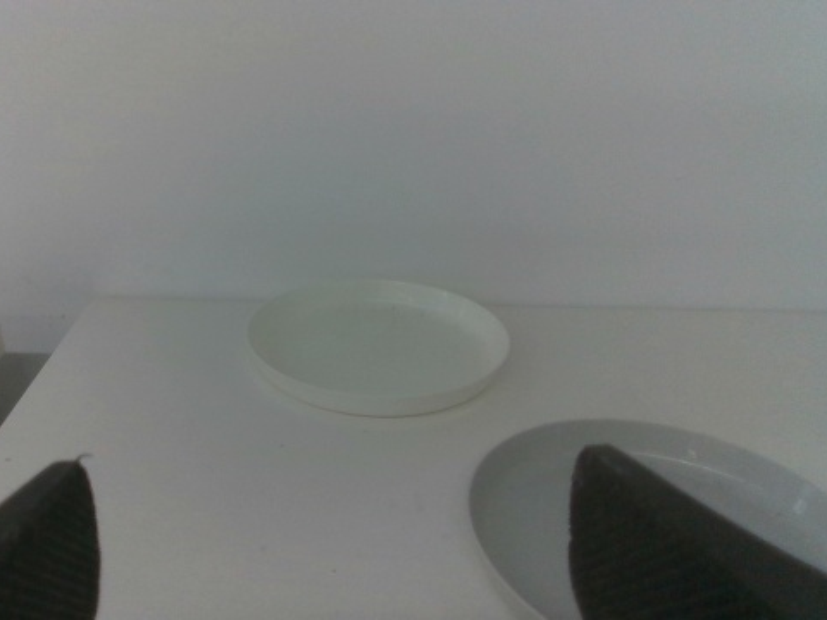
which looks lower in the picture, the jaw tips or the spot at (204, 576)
the spot at (204, 576)
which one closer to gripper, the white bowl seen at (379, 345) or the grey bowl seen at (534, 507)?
grey bowl
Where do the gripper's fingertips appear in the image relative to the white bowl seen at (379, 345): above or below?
below
